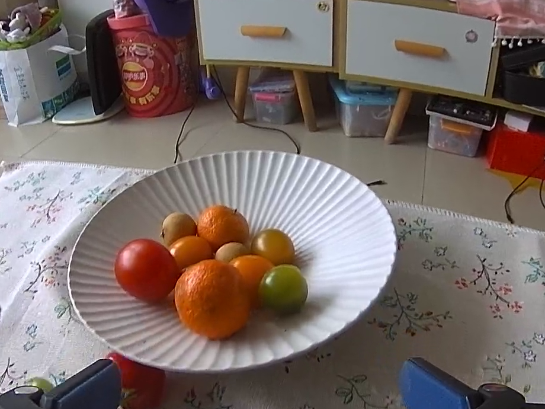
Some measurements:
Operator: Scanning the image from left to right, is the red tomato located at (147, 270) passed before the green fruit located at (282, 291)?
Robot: Yes.
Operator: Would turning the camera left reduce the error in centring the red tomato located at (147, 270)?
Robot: Yes.
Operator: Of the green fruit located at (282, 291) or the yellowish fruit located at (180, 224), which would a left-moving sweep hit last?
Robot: The yellowish fruit.
